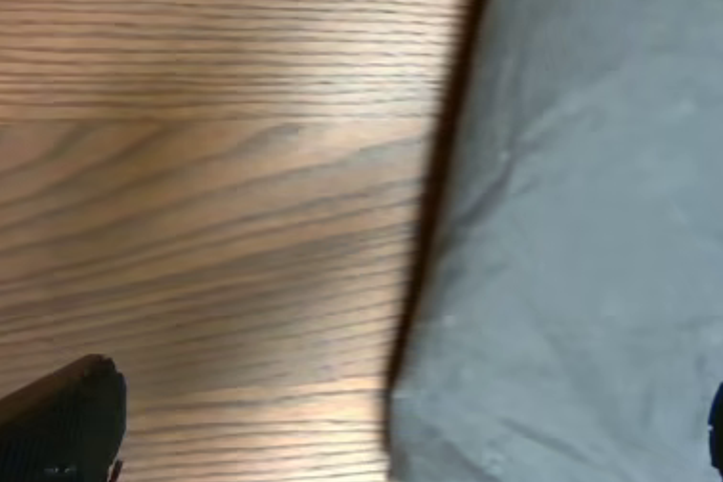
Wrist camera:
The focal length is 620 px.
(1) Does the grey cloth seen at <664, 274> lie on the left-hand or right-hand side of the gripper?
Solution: Right
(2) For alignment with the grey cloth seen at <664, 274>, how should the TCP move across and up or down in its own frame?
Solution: Right 11.1 centimetres; down 9.4 centimetres
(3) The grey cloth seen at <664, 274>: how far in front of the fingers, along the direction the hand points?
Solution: 16.3 centimetres
